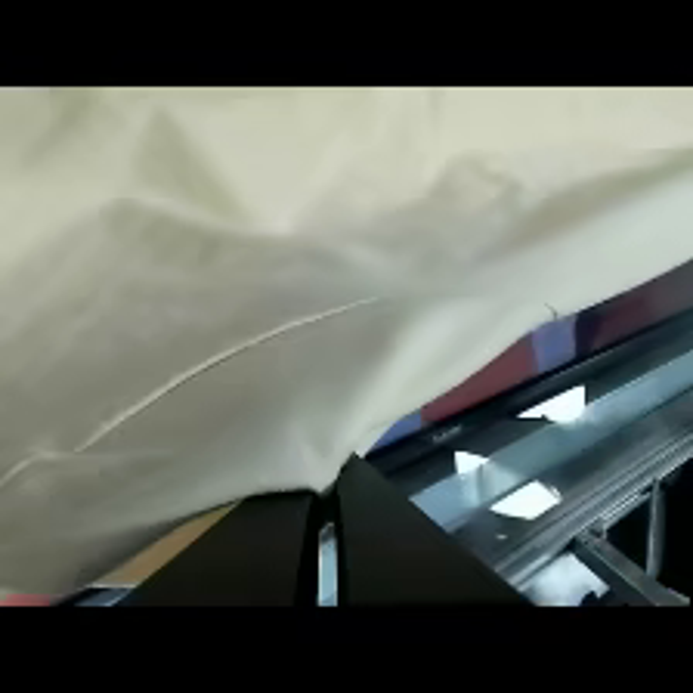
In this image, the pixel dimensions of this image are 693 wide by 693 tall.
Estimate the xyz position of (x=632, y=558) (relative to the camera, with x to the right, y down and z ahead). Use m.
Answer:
(0.281, 0.182, 0.673)

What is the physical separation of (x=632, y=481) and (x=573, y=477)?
0.084 meters

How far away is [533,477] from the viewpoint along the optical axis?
56.4 centimetres

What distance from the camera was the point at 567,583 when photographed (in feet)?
1.987

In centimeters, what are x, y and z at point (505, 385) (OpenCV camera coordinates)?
(13.4, 2.0, 54.4)

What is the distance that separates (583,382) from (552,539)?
0.418ft

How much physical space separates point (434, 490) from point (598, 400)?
7.51 inches

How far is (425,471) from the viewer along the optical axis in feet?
1.609

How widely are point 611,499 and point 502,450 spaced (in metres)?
0.163

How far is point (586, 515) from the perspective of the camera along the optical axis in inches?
24.04

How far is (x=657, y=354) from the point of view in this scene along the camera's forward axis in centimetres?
65.7

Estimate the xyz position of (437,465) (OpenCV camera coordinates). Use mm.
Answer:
(77, 72, 497)

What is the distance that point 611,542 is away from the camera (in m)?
0.639

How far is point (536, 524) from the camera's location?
58.2cm

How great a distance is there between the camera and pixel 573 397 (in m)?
0.584

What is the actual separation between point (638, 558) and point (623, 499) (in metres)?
0.083

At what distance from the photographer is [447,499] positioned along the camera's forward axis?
502 millimetres

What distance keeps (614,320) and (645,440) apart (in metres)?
0.125
